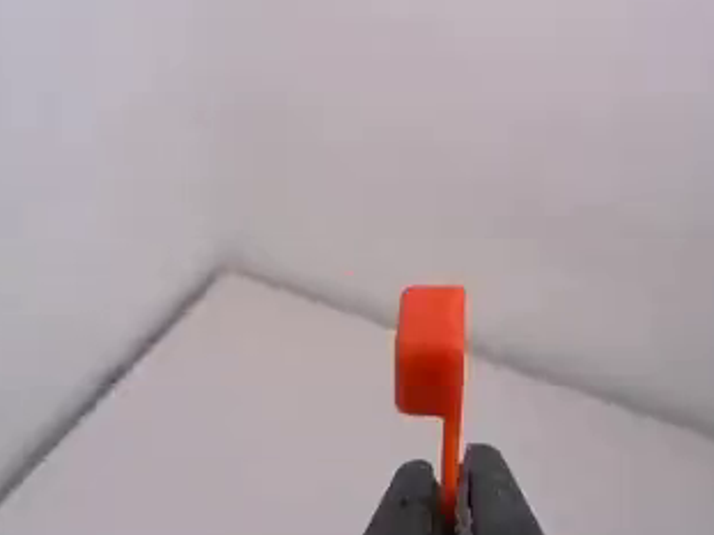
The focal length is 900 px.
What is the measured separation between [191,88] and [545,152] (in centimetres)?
36.6

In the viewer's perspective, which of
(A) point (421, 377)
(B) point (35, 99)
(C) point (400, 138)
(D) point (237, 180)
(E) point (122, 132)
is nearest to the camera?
(A) point (421, 377)

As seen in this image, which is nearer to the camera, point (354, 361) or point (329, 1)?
point (329, 1)

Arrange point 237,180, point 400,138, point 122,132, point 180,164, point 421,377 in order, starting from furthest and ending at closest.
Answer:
1. point 237,180
2. point 400,138
3. point 180,164
4. point 122,132
5. point 421,377

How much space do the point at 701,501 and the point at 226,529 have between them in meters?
0.478

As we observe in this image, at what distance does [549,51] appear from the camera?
0.883 m

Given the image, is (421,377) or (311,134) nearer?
(421,377)

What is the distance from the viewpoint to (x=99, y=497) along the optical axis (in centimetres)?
76.0

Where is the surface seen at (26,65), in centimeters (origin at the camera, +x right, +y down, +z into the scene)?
(-21.6, -13.4, 60.0)

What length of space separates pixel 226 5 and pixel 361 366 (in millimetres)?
404

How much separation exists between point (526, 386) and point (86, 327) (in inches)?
19.01

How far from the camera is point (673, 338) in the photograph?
0.978m

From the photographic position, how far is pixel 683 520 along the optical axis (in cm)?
87.8

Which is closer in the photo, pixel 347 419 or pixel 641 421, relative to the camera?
pixel 347 419

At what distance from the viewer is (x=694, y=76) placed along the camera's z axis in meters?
0.851

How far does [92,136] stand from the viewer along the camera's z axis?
71.5 cm

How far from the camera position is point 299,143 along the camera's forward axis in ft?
3.314

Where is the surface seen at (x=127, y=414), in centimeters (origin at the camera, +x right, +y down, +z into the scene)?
(-20.5, 13.1, 85.2)

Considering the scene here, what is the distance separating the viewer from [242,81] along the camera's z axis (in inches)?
38.45

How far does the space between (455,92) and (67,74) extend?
1.377ft

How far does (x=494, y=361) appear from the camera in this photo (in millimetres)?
1057

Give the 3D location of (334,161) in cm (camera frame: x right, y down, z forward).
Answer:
(-2.4, -11.9, 100.8)

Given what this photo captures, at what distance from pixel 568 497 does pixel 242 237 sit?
476mm
